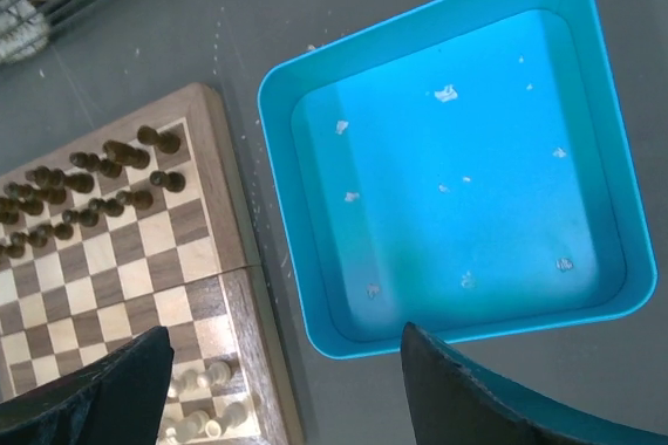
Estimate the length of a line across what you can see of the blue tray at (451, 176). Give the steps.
Real size: about 18.5 cm
Edge pixels: (280, 208), (626, 135)
Apparent size = sqrt((626 - 280)^2 + (208 - 135)^2) = 354 px
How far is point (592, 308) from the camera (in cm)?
26.3
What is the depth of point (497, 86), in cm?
28.4
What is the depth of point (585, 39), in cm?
24.1
